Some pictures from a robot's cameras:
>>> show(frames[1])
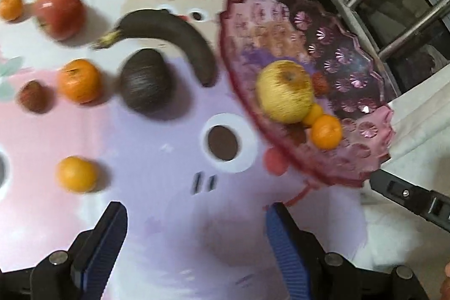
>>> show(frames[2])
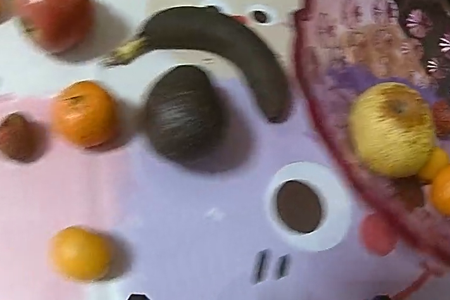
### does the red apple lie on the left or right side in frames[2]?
left

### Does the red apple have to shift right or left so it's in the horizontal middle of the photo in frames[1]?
right

